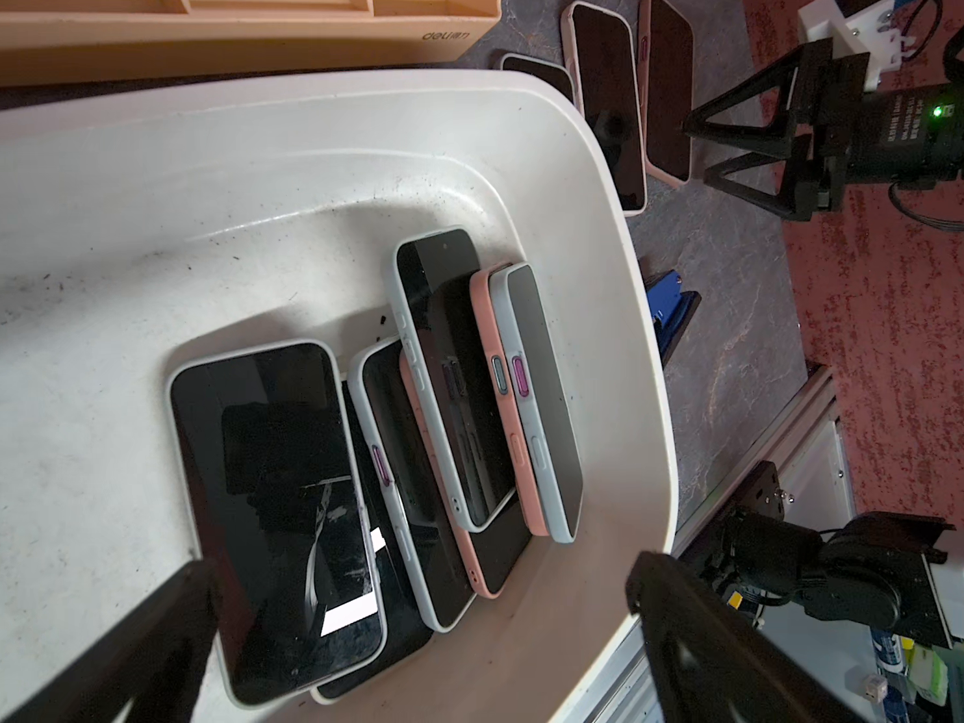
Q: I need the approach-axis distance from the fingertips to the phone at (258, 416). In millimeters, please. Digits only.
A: 98
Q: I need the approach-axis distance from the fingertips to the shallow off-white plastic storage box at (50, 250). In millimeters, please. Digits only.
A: 100
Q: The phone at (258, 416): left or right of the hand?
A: left
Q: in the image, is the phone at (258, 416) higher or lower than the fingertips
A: Higher.
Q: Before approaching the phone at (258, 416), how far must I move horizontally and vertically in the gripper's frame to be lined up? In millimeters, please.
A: left: 77, then down: 34
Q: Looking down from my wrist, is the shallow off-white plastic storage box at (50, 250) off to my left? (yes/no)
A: Yes.
